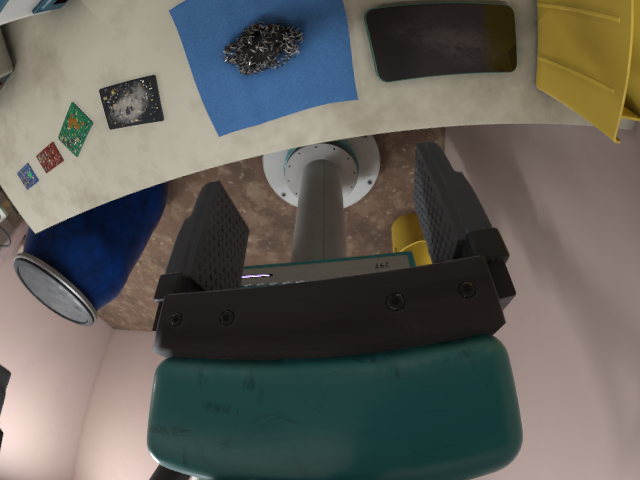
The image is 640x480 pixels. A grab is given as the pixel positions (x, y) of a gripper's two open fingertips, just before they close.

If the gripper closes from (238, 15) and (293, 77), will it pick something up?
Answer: Yes

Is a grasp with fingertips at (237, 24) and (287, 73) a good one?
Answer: Yes

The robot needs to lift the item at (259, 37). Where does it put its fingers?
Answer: [[238, 19], [292, 73]]

